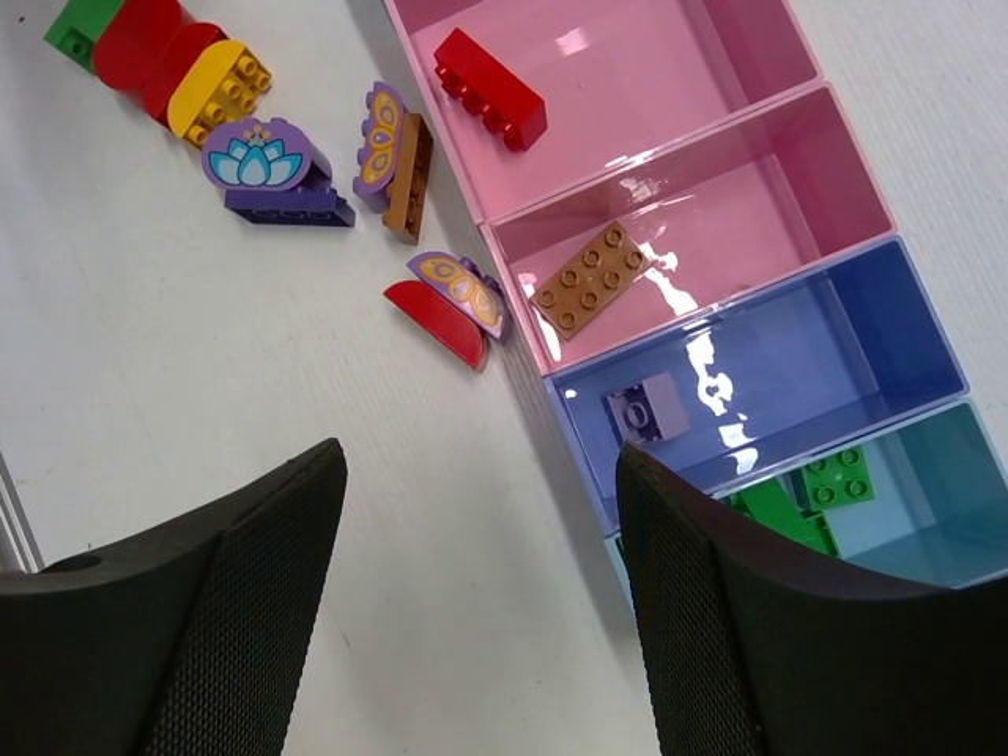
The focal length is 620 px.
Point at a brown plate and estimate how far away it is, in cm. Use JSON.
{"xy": [586, 279], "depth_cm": 33.4}
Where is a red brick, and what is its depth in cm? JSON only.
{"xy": [490, 88], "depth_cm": 32.1}
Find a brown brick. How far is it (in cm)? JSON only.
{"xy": [410, 183], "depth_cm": 32.7}
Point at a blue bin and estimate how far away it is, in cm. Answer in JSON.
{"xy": [819, 348], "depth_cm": 32.9}
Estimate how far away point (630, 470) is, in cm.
13.2
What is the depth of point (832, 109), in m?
0.27
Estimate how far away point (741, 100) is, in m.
0.34
